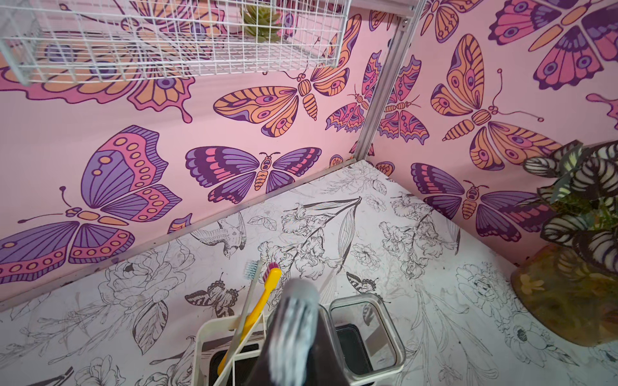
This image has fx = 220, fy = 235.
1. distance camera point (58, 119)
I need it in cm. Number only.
27.3
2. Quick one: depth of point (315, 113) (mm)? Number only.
555
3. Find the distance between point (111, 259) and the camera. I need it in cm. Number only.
39.8
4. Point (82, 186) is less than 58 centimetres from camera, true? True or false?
True
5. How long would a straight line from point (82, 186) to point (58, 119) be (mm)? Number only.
98
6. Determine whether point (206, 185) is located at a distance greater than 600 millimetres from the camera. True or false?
False
